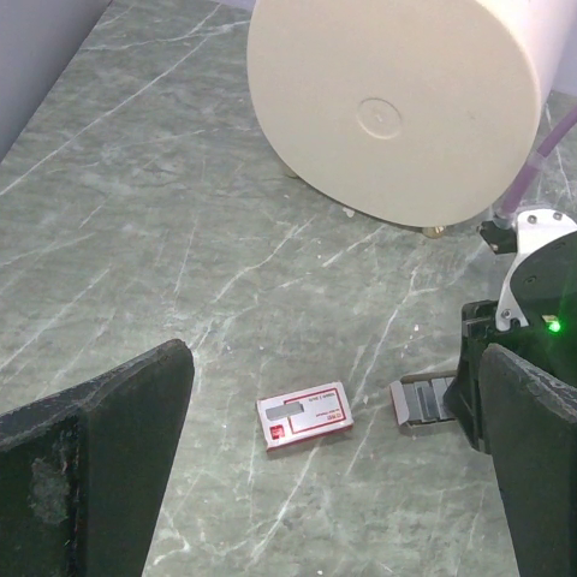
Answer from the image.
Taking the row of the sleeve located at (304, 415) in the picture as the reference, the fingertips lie above it.
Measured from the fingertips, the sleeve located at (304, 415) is 26.1 cm away.
